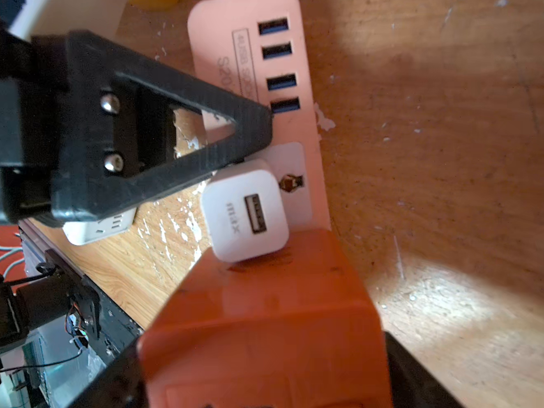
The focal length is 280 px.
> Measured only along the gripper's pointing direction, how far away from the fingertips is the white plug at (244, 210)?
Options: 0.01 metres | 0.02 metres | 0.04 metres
0.02 metres
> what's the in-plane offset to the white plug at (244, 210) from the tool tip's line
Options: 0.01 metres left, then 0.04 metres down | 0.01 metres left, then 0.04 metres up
0.01 metres left, then 0.04 metres up
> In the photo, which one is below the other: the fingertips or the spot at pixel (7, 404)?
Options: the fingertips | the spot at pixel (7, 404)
the spot at pixel (7, 404)
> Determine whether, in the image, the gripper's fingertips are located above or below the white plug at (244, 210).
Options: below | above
below
